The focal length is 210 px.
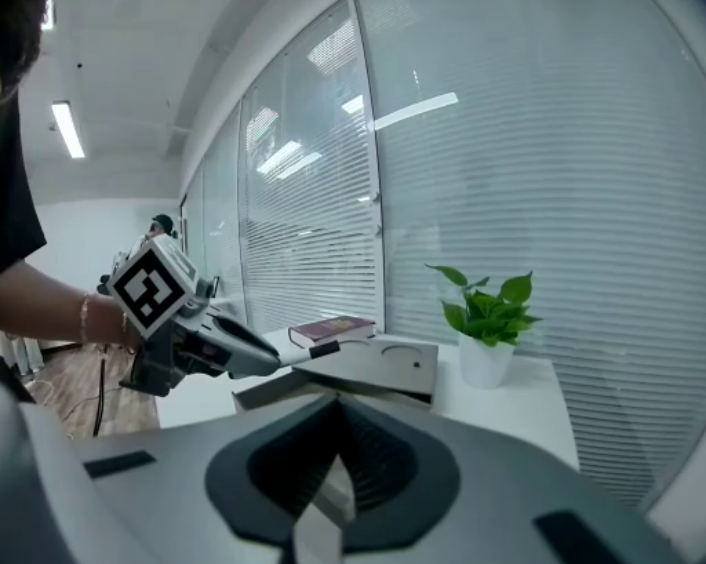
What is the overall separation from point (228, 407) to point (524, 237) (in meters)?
0.69

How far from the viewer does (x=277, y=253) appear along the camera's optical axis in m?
1.01

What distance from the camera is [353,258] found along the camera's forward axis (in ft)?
2.35

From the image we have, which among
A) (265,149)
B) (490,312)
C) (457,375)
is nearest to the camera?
(490,312)

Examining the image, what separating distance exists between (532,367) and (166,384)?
0.61 m

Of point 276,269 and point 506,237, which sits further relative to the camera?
point 276,269

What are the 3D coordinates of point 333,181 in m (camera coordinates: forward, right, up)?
(0.741, -0.073, 0.378)

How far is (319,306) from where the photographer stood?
33.49 inches

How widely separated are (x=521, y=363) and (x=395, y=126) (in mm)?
734

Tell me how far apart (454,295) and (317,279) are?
52.3cm

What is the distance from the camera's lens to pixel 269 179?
101.9 cm

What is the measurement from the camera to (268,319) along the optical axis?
1.15m

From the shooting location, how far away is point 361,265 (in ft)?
2.28

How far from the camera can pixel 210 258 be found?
1.83m

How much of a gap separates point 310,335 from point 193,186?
3.04 m

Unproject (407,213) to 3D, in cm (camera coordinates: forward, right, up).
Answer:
(58.2, 15.8, 20.1)

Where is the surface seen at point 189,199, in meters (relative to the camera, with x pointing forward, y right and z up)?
(2.471, -2.367, 1.241)

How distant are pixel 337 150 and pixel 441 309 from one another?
2.183 feet

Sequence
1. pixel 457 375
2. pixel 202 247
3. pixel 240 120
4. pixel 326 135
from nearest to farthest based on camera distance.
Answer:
pixel 457 375, pixel 326 135, pixel 240 120, pixel 202 247

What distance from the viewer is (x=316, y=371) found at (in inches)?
12.84

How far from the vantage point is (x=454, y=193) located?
1.623ft

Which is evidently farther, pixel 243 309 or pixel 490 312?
pixel 243 309

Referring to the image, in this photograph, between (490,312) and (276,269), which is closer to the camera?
(490,312)
